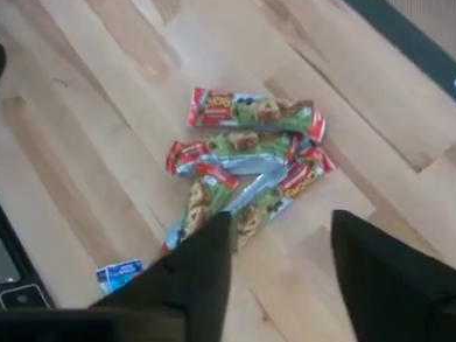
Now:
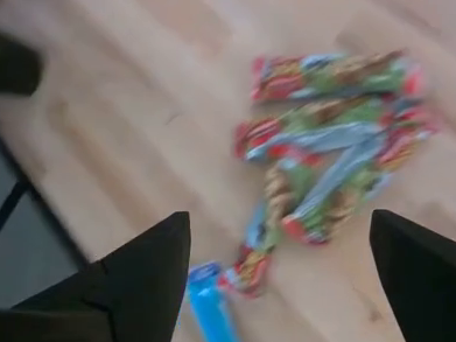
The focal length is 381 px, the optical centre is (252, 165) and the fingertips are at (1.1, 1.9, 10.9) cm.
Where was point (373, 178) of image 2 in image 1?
[276, 202]
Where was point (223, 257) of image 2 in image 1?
[145, 256]
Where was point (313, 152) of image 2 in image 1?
[232, 173]
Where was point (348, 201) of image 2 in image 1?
[253, 218]
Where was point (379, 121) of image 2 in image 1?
[285, 156]
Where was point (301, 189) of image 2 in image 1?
[218, 204]
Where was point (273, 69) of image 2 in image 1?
[209, 99]
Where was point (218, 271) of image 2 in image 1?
[139, 268]
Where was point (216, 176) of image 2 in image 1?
[148, 185]
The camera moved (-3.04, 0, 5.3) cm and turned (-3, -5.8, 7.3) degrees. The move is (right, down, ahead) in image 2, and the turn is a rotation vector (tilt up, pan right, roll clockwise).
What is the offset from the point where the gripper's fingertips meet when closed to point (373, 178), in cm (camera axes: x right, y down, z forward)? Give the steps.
Match in image 1: (276, 202)
Lens distortion: small
Corrected for the turn = (276, 202) rotated by (3, 5.8, -7.3) degrees = (318, 176)
Shift in x = 318 − 373 = -55 px
Pixels from centre = 318 − 252 = 66 px
Depth = (focal length × move right − pixels from centre × move ahead) ÷ shift = (381 × (-3.04) − 66 × 5.3) ÷ (-55) = (-1158.24 − 349.8) ÷ (-55) = -1508.04 ÷ (-55) = 27.4 cm
Right of the camera = (x − centre x) × depth ÷ focal length = (373 − 252) × 27.4 ÷ 381 = 8.7 cm
Down from the camera = (y − centre y) × depth ÷ focal length = (178 − 165) × 27.4 ÷ 381 = 0.9 cm
From the fingertips = (right, down, depth) − fingertips = (8.7, 0.9, 27.4) − (1.1, 1.9, 10.9) = (7.6, -1.0, 16.5) cm
If I closed now, would that point be between the fingertips? no
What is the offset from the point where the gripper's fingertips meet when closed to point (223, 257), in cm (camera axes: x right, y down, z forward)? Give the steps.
Match in image 1: (145, 256)
Lens distortion: small
Corrected for the turn = (145, 256) rotated by (3, 5.8, -7.3) degrees = (197, 243)
Shift in x = 197 − 223 = -26 px
Pixels from centre = 197 − 252 = -55 px
Depth = (focal length × move right − pixels from centre × move ahead) ÷ shift = (381 × (-3.04) − (-55) × 5.3) ÷ (-26) = (-1158.24 − (-291.5)) ÷ (-26) = -866.74 ÷ (-26) = 33.3 cm
Right of the camera = (x − centre x) × depth ÷ focal length = (223 − 252) × 33.3 ÷ 381 = -2.5 cm
Down from the camera = (y − centre y) × depth ÷ focal length = (257 − 165) × 33.3 ÷ 381 = 8.0 cm
From the fingertips = (right, down, depth) − fingertips = (-2.5, 8.0, 33.3) − (1.1, 1.9, 10.9) = (-3.6, 6.1, 22.4) cm
If I closed now, would that point be between the fingertips? no
